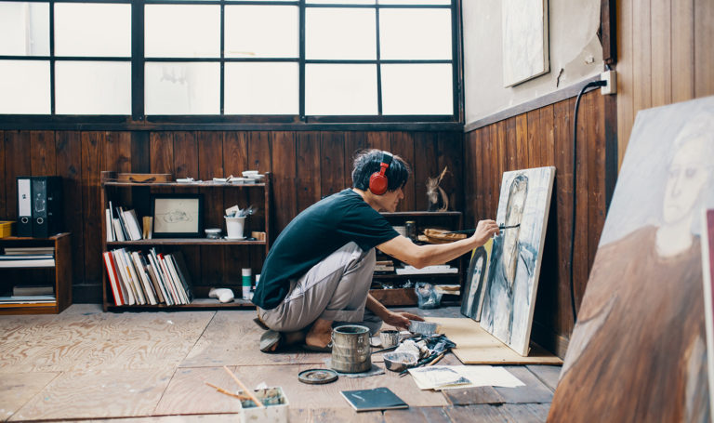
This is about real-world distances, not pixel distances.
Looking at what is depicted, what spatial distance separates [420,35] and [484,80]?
797 millimetres

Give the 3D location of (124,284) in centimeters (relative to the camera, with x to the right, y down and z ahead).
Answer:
(-155, 49, 365)

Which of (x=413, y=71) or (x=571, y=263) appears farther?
(x=413, y=71)

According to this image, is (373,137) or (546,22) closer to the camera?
(546,22)

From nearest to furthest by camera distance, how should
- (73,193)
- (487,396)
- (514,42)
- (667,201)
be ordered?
1. (667,201)
2. (487,396)
3. (514,42)
4. (73,193)

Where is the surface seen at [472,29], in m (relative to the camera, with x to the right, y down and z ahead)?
(0.82, -1.28, 3.88)

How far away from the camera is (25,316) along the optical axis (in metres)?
3.54

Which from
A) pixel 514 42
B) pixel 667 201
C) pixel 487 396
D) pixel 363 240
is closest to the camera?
pixel 667 201

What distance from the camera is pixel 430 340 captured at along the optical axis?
2.70m

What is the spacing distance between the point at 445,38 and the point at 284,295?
2.55m

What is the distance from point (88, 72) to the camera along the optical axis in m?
4.00

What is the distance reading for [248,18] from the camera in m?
4.07

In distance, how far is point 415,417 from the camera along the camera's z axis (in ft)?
6.15

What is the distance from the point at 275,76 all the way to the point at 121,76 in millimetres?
1115

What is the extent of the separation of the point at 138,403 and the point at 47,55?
9.88ft

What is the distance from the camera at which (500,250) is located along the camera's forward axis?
9.81 ft

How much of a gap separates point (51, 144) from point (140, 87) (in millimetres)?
742

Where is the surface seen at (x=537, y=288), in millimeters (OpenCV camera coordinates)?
(899, 383, 2732)

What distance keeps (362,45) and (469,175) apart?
126 centimetres

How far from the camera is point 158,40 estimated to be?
13.2ft

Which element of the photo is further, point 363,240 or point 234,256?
point 234,256

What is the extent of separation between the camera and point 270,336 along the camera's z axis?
8.84 ft

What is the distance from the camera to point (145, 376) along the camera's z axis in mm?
2363
